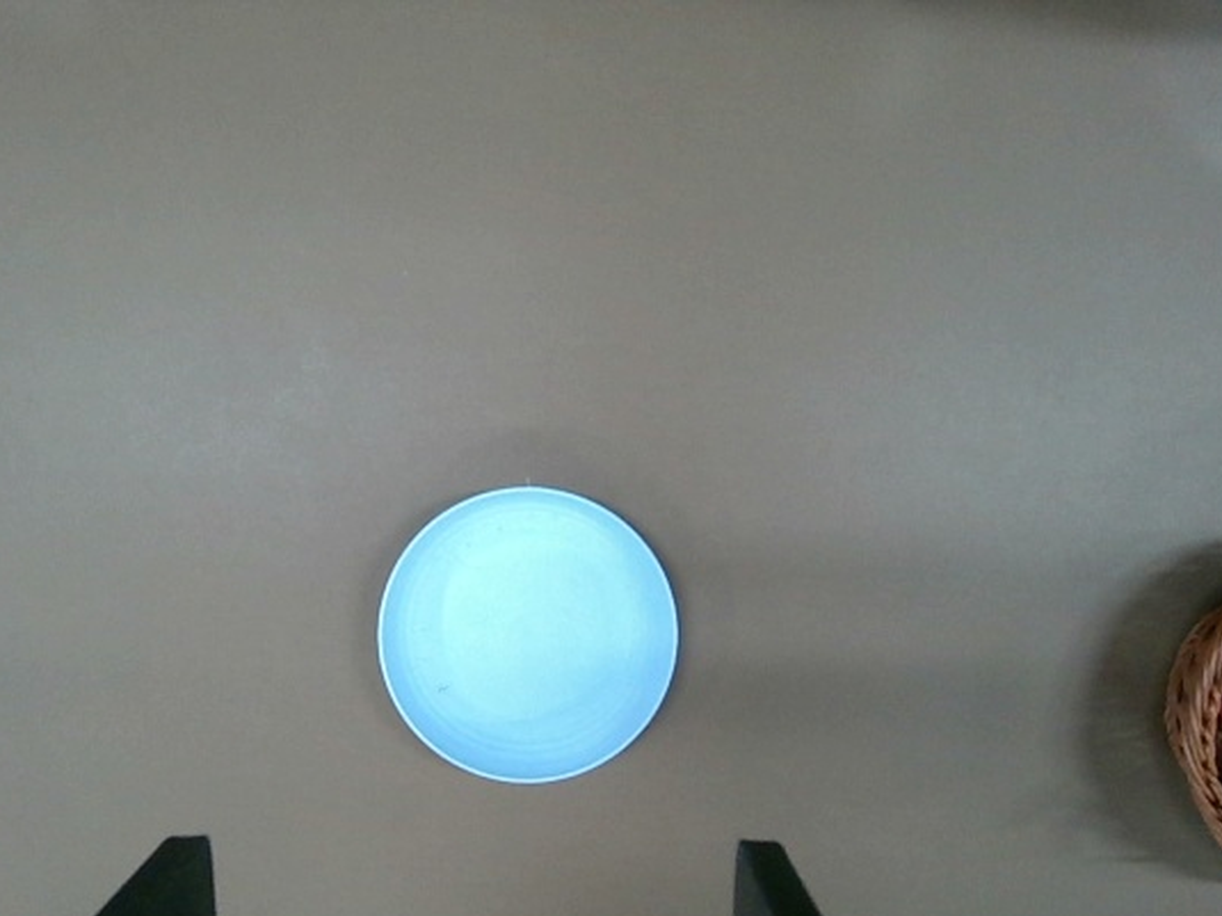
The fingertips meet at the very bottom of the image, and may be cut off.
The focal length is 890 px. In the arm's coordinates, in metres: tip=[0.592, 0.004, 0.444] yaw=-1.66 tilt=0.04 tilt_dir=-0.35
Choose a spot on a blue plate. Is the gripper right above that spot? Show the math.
Blue plate: pixel (531, 633)
Going straight down, the gripper lands at: (510, 616)
Offset right in the picture ≈ 0.013 m
Offset up in the picture ≈ -0.013 m
Picture right, in the arm's axes = (cos(yaw), sin(yaw)) = (cos(-1.66), sin(-1.66)) = (-0.089, -0.996)
Picture up, in the arm's axes = (-sin(yaw), cos(yaw)) = (0.996, -0.089)
Move = offset right × picture right + offset up × picture up = 0.013 × (-0.089, -0.996) + (-0.013) × (0.996, -0.089) = (-0.014, -0.012) m
Goal = tip + move = (0.592, 0.004) + (-0.014, -0.012) = (0.578, -0.008) m
Distance to move = √((-0.014)² + (-0.012)²) = 0.018 m
Lined up (within 0.02 m)? 0.018 < 0.02, so yes
